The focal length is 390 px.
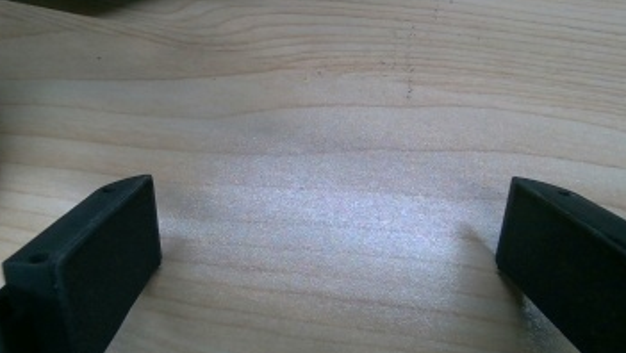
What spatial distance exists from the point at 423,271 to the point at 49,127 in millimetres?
89

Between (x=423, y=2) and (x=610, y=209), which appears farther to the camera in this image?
(x=423, y=2)

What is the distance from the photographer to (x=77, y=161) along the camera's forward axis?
0.275ft

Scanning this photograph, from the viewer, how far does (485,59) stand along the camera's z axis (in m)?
0.103

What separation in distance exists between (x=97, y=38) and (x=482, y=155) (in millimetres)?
103

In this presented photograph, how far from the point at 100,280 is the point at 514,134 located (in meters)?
0.089

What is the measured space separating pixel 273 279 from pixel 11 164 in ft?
0.211

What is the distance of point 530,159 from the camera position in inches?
3.53

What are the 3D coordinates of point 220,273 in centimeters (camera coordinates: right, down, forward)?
(-1.8, 1.9, 7.4)

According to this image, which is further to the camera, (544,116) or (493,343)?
(544,116)

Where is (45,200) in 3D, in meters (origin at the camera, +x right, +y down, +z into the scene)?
(-0.057, 0.005, 0.079)

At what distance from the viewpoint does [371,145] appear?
0.089 m

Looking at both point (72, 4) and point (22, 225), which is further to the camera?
point (72, 4)

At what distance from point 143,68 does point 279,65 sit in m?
0.035

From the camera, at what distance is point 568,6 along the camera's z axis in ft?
0.376

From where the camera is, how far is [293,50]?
0.102 meters

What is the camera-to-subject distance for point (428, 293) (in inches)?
2.94

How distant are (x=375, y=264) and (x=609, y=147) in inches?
2.48

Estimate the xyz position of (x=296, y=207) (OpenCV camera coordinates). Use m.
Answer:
(-0.003, 0.006, 0.081)

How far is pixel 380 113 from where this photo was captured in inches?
3.69

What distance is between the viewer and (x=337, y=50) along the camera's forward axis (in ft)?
0.337
